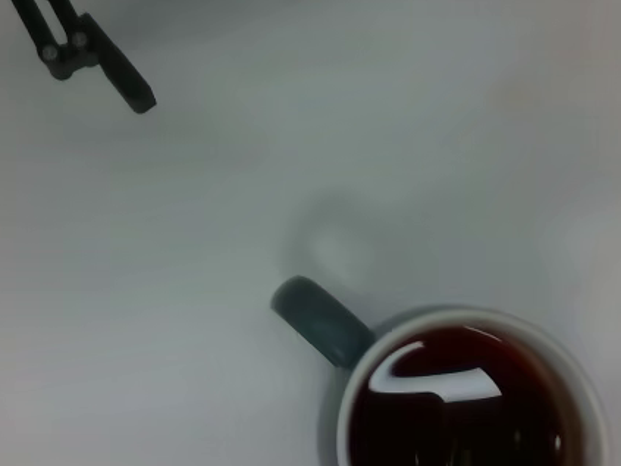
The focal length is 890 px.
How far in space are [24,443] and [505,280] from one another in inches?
7.77

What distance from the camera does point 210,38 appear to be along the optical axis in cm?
37.8

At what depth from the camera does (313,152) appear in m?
0.366

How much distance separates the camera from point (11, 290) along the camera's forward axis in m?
0.357

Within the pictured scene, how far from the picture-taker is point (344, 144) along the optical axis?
367 millimetres

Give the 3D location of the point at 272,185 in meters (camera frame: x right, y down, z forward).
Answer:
(-0.016, -0.019, 0.364)

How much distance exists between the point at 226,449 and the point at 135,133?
134 mm

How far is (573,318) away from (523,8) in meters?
0.132

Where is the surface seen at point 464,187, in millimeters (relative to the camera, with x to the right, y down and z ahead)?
(63, -19, 362)

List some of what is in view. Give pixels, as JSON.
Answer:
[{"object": "cup", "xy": [458, 435]}]

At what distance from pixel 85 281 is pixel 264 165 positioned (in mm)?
86

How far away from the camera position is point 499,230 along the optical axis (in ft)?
1.174

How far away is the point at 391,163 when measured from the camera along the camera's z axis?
1.196 ft

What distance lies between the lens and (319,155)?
1.201 feet

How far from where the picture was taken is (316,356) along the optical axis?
0.349m
